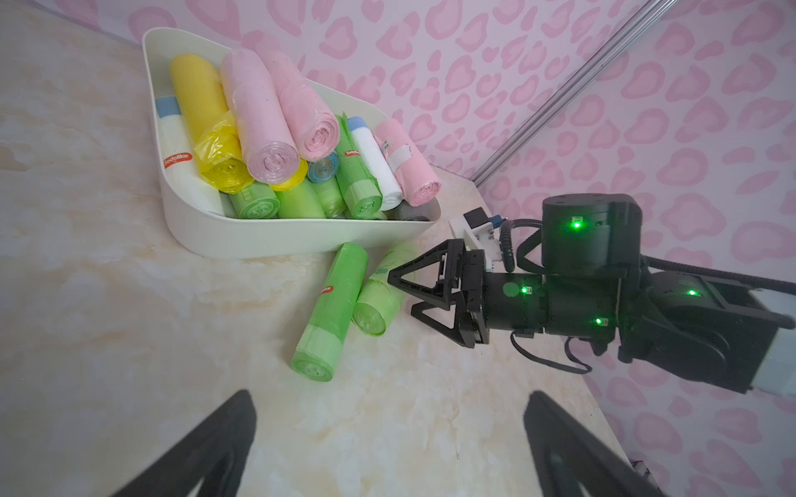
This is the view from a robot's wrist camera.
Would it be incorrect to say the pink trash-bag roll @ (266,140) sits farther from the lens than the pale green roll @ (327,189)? yes
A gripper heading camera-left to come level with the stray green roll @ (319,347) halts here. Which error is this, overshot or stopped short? stopped short
